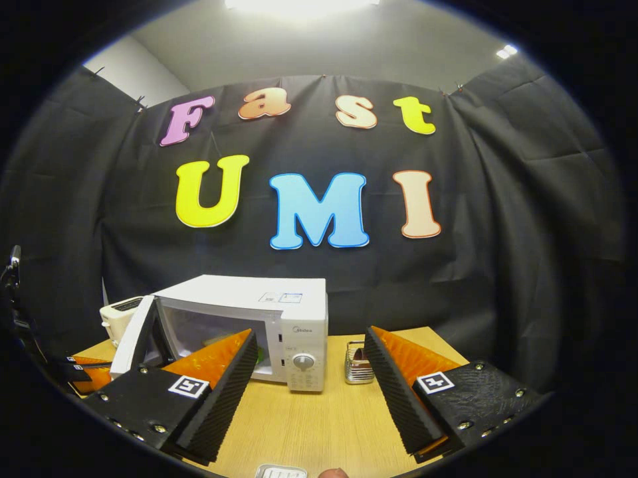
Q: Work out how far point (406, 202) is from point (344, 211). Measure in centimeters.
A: 24.7 cm
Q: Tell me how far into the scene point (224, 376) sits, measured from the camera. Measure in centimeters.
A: 7.7 cm
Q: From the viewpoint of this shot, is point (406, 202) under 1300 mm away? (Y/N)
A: Y
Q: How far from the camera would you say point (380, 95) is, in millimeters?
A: 814 mm
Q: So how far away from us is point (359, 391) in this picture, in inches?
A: 13.8 in
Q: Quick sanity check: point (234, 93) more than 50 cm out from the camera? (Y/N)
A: Y
